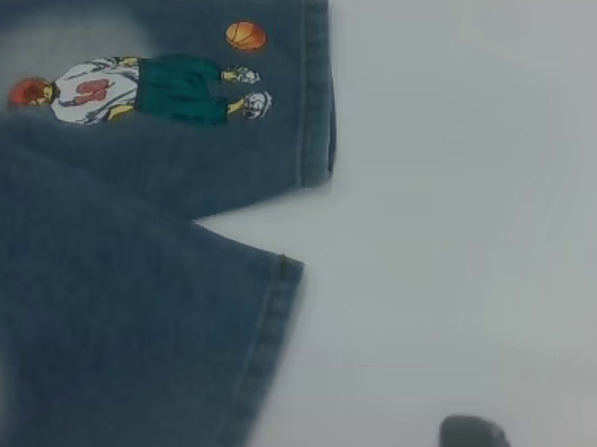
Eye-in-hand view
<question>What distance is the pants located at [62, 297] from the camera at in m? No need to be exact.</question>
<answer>0.54 meters</answer>
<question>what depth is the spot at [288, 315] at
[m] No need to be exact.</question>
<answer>0.53 meters</answer>
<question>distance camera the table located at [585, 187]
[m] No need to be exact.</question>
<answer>0.58 meters</answer>
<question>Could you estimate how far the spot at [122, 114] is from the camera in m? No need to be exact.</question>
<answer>0.62 meters</answer>
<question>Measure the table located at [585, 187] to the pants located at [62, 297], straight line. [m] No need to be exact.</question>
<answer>0.31 meters</answer>
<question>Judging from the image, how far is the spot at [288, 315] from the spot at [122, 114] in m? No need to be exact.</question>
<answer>0.19 meters</answer>
